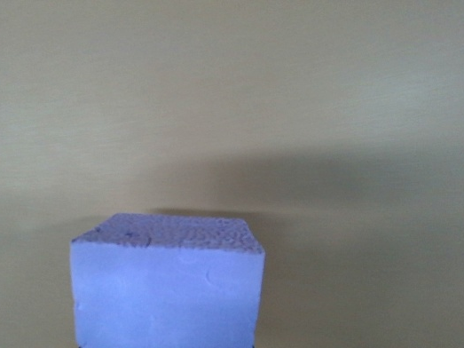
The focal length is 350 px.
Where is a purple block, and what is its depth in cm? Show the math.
Position in the image: (168, 286)
Opposite edges: (76, 313), (256, 321)
Apparent size = sqrt((256 - 76)**2 + (321 - 313)**2) = 180 px
Physical size ~ 5.7 cm
Distance = focal length * physical size / apparent size = 350 * 5.7 / 180 = 11.1 cm
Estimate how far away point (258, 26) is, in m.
0.180
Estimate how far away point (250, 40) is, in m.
0.181
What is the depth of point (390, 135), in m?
0.189
